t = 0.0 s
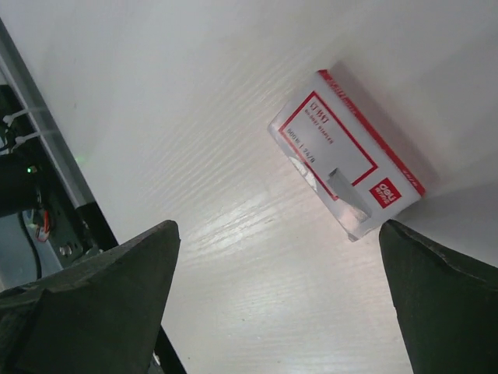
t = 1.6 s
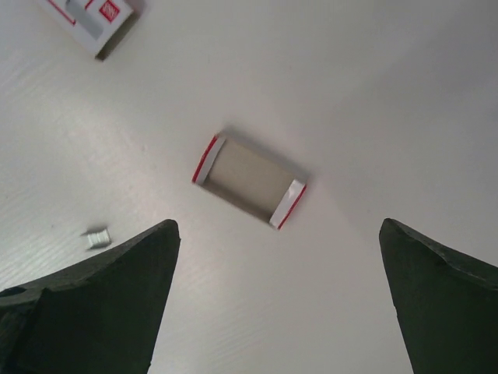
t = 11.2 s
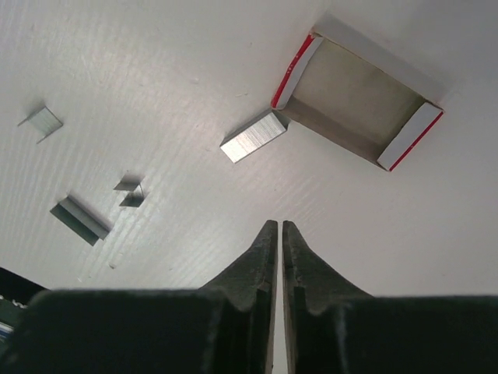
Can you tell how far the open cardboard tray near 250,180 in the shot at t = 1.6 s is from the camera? 23.0 cm
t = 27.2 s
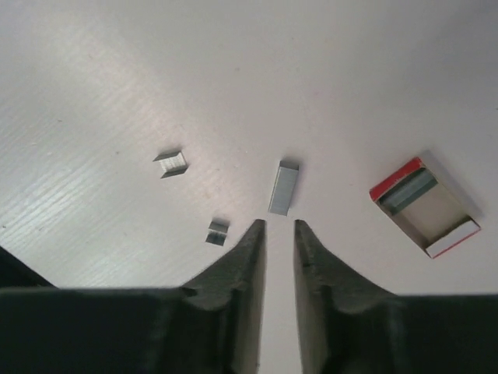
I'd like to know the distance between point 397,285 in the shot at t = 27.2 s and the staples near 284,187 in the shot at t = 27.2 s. 12.2 cm
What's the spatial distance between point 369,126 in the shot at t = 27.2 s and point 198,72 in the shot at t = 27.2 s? 10.3 cm
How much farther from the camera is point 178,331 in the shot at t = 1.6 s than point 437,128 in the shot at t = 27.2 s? 8.6 cm
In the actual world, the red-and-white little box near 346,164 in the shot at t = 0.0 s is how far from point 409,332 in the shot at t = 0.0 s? 7.0 cm
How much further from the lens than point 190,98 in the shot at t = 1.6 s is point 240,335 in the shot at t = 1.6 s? 4.2 cm
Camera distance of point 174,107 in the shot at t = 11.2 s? 17.4 cm
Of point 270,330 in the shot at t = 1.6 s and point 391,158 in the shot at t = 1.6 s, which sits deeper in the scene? Point 270,330 in the shot at t = 1.6 s
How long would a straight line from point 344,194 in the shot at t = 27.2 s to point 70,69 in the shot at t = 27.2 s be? 17.9 cm
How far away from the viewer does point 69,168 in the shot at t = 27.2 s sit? 23.1 cm
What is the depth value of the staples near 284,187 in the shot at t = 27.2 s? 21.5 cm
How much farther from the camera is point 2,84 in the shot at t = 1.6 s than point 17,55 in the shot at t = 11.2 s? 6.4 cm
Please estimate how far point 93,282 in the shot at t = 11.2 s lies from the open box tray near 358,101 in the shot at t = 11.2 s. 24.4 cm
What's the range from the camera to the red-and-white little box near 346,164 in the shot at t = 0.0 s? 14.3 cm
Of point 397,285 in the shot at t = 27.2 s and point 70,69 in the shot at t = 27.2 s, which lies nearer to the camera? Point 70,69 in the shot at t = 27.2 s
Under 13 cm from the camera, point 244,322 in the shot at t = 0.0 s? No
